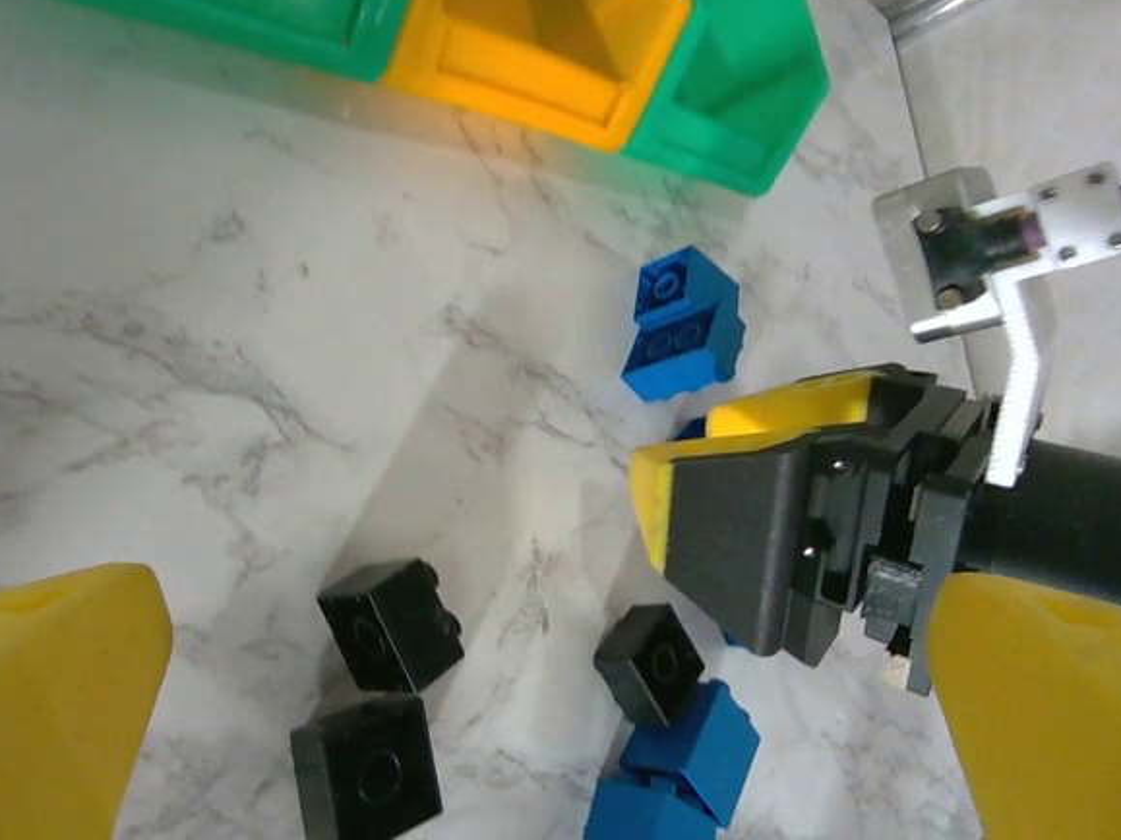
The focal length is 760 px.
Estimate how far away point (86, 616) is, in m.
0.080
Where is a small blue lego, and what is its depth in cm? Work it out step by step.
Position in the image: (707, 751)
Opposite edges: (677, 785), (729, 694)
Span in the image = sqrt((729 - 677)^2 + (785 - 694)^2) = 105 px
Physical span ≈ 3.9 cm
Distance = focal length * physical span / span in the image = 760 * 3.9 / 105 = 28.2 cm
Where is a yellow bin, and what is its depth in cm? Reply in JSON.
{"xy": [548, 26], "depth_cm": 35.4}
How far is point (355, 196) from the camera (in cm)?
26.9
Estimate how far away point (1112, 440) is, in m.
0.624
